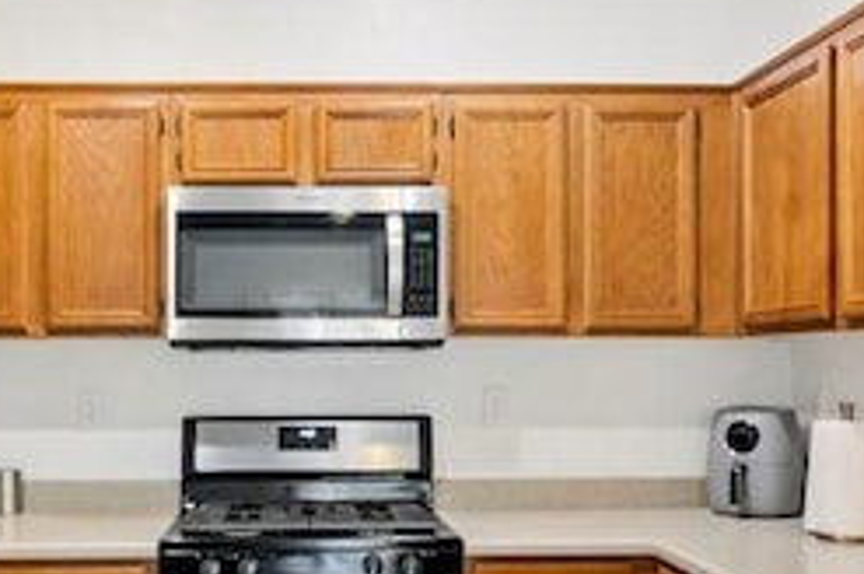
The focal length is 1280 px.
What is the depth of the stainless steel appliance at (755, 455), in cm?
367.8
